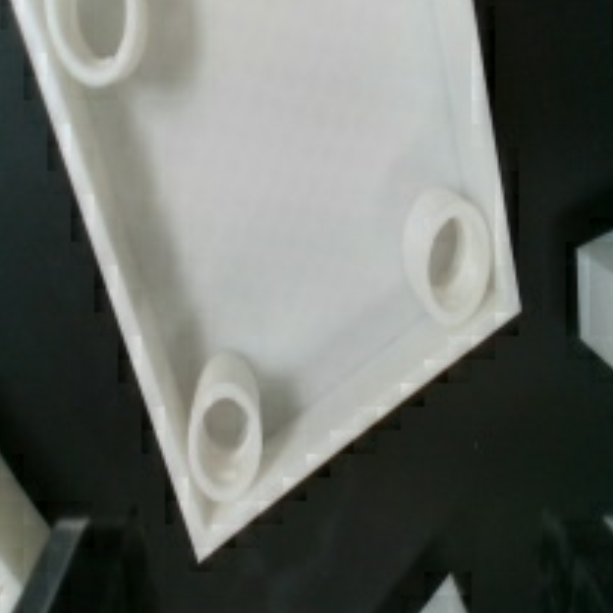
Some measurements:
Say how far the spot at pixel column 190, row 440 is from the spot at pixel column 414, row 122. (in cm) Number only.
13.4
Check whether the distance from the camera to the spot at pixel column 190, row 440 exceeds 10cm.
Yes
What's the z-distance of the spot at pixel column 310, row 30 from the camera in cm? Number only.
21.2
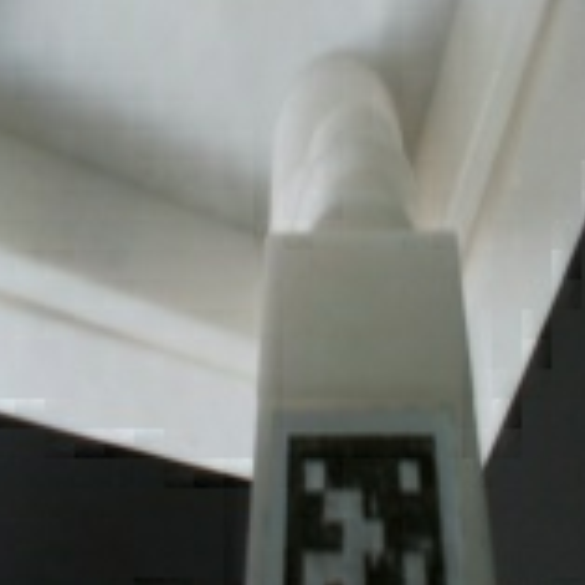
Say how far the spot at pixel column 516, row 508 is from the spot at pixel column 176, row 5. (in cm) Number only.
14.6
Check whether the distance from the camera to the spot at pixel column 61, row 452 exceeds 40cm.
No
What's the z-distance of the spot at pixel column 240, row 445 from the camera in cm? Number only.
15.2
